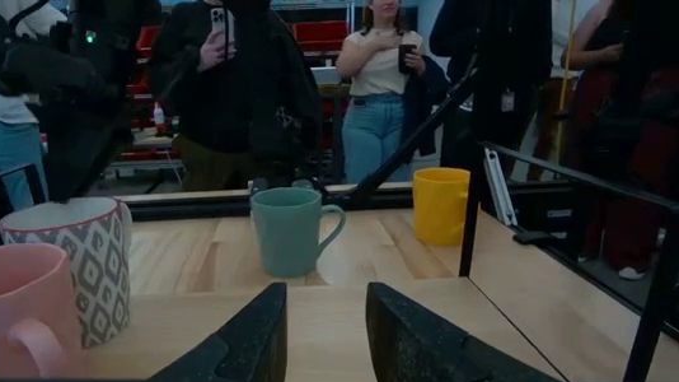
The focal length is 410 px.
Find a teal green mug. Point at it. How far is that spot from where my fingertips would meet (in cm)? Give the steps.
Where the fingertips would meet: at (335, 305), depth ≈ 11.0 cm
Teal green mug: at (289, 210), depth ≈ 48.6 cm
Forward = object depth - fingertip depth = 48.6 - 11.0 = 37.6 cm
Right of the fingertips ≈ -1.9 cm
Down from the fingertips ≈ -4.5 cm
Total distance = √(forward² + right² + down²) = √(37.6² + (-1.9)² + (-4.5)²) = 37.9 cm
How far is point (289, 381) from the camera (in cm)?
28.4
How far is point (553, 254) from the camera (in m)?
0.597
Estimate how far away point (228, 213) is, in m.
0.828
